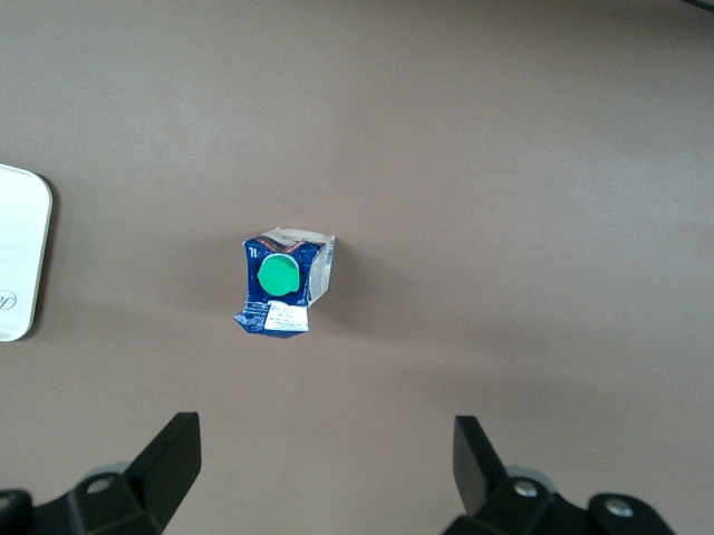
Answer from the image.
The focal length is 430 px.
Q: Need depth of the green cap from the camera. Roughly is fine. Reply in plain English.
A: Around 35 centimetres.
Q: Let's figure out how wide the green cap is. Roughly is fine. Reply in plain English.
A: Just about 3 centimetres.
